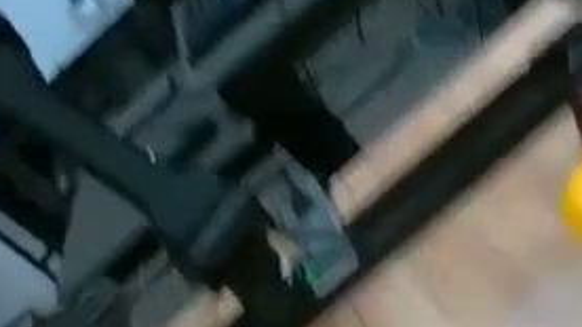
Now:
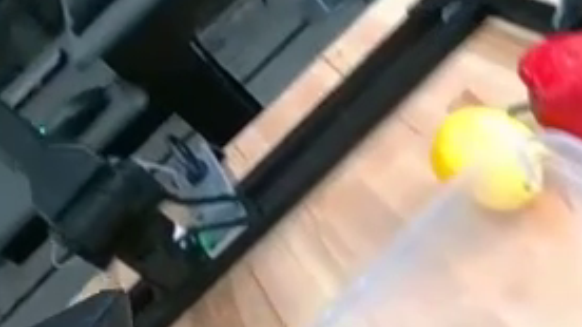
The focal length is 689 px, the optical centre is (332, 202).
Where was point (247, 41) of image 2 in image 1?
[345, 76]
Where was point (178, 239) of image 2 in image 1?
[282, 270]
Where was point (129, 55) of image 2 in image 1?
[241, 86]
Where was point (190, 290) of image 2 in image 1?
[291, 322]
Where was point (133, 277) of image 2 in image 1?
[234, 304]
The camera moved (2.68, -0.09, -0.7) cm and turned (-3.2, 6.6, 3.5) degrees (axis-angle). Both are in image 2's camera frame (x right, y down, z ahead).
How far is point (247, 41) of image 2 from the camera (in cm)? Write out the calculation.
Match in image 1: (345, 76)
Lens distortion: small
Corrected for the turn = (345, 76) rotated by (3.2, -6.6, -3.5) degrees = (256, 37)
Parallax in x = 256 - 247 = 9 px, too small to triangulate
Estimated depth ≈ 314.7 cm
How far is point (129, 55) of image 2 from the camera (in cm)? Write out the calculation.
Match in image 1: (241, 86)
Lens distortion: small
Corrected for the turn = (241, 86) rotated by (3.2, -6.6, -3.5) degrees = (149, 51)
Parallax in x = 149 - 129 = 20 px
Pixels from centre = 149 - 332 = -183 px
Depth = (focal length * move right - pixels from centre * move ahead) / parallax = (689 * 2.68 - (-183) * (-0.7)) / 20 = (1846.52 - 128.1) / 20 = 1718.42 / 20 = 85.9 cm
